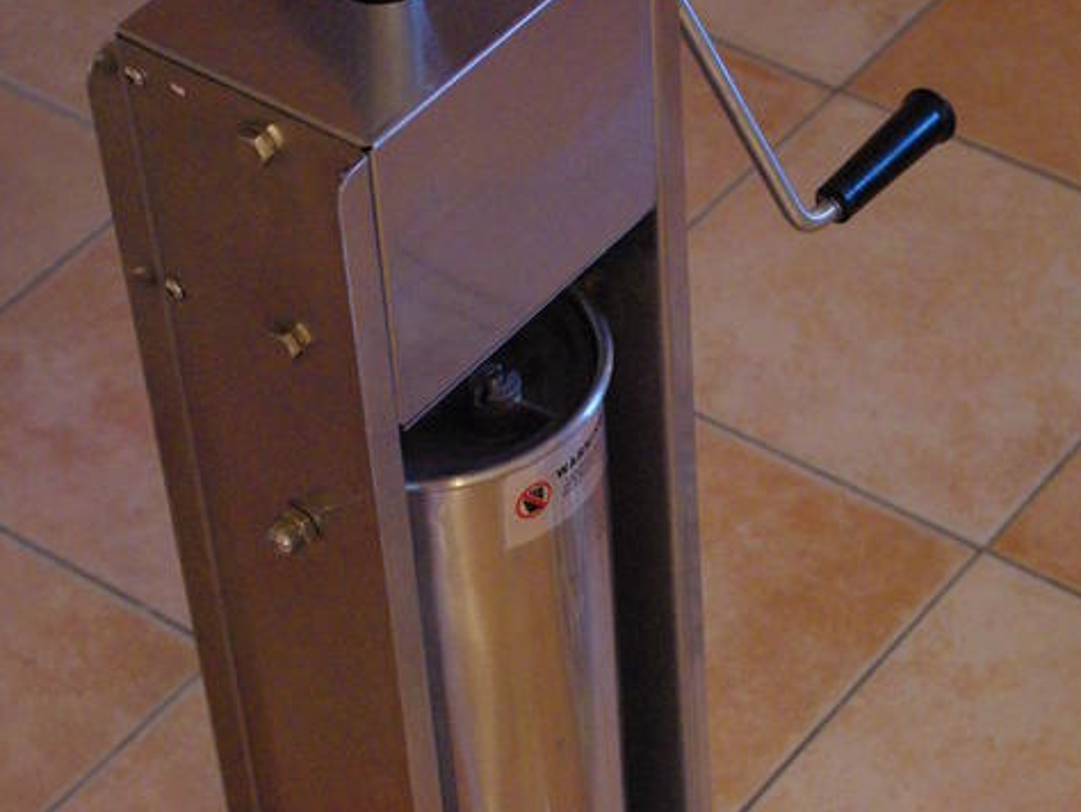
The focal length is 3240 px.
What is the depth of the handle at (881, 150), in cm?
135.5
